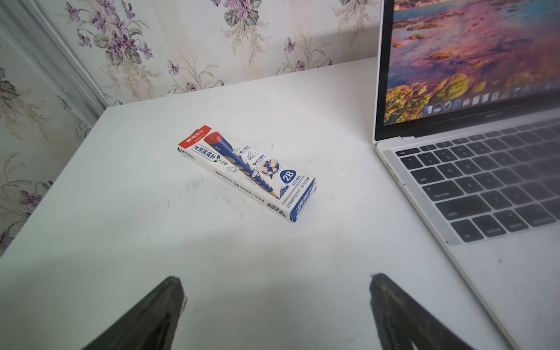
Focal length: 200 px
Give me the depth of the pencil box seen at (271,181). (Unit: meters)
The camera is 0.207 meters from the pencil box seen at (271,181).
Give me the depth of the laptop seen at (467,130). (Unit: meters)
The camera is 0.231 meters from the laptop seen at (467,130).
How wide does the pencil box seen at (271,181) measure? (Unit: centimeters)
Something like 5.0 centimeters.
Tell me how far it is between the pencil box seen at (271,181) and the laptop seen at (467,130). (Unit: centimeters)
Somewhere around 23.8 centimeters.
